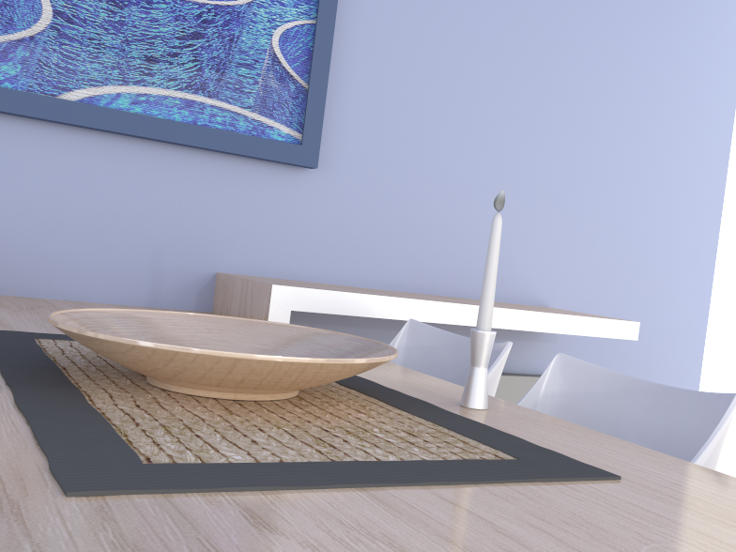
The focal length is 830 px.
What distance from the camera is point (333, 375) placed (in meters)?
1.08

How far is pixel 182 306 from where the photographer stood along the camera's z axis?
2.48m

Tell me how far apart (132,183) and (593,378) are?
1.43 m

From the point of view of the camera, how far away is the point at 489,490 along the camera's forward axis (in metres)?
0.81

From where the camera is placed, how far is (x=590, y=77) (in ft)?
10.3

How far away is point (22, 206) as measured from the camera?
226 centimetres

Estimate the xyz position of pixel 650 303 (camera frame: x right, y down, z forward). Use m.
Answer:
(1.15, 0.11, 3.37)

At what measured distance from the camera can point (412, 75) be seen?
2782mm

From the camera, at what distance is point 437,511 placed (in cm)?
72

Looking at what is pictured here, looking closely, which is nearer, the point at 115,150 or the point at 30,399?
the point at 30,399

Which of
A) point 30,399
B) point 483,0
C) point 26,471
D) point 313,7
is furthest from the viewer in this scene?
point 483,0

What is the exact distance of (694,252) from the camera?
11.4ft

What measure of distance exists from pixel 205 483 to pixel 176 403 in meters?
0.35

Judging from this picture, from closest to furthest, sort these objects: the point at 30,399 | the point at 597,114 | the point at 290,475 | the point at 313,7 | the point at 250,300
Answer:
1. the point at 290,475
2. the point at 30,399
3. the point at 250,300
4. the point at 313,7
5. the point at 597,114

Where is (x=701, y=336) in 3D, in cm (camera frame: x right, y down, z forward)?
(143, 26, 353)

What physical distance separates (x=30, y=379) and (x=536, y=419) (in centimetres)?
72

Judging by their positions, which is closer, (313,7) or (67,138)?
(67,138)

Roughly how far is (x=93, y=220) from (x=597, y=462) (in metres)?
1.74

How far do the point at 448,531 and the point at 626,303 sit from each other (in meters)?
2.82

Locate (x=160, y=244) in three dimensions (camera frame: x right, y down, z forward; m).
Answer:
(-0.60, -0.09, 2.43)

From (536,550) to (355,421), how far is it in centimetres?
45

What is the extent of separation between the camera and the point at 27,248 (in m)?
2.27

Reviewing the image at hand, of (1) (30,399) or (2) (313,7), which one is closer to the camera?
(1) (30,399)
